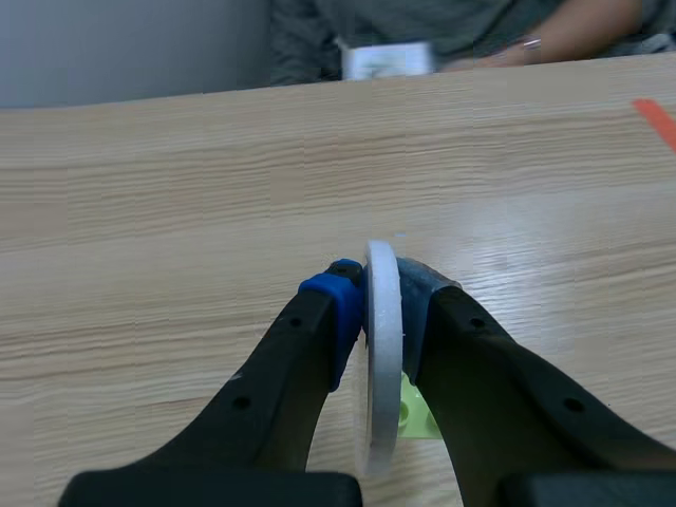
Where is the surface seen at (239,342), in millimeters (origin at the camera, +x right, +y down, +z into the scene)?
(-55, 44, 222)

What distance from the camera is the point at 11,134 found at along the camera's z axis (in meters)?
0.330

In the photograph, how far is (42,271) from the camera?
0.253m

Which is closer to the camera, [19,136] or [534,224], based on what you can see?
[534,224]

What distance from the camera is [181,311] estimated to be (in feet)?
0.768

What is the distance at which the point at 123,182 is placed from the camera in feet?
0.966

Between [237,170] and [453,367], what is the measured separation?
0.229m

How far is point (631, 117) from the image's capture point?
31.5 cm

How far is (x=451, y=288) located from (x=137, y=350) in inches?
6.89

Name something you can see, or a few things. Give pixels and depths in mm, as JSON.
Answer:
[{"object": "white disc", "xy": [380, 359], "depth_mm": 117}]

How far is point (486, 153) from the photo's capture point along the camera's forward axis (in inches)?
11.73

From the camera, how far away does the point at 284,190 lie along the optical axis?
11.17 inches

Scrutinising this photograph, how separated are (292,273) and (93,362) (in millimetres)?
116

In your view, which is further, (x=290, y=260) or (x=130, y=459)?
(x=290, y=260)

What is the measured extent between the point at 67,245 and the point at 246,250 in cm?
11.8

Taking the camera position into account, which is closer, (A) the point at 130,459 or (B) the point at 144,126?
(A) the point at 130,459

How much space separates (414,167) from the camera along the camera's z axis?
0.960ft

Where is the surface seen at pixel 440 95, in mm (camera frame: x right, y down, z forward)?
(81, -136, 339)
